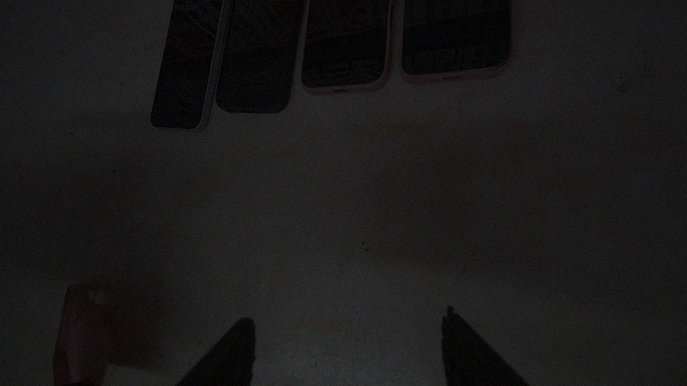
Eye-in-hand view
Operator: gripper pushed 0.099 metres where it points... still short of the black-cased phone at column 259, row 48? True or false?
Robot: True.
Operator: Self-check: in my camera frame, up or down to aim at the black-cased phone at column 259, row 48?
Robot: Up.
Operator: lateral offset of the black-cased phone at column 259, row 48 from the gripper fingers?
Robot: Left 0.077 metres.
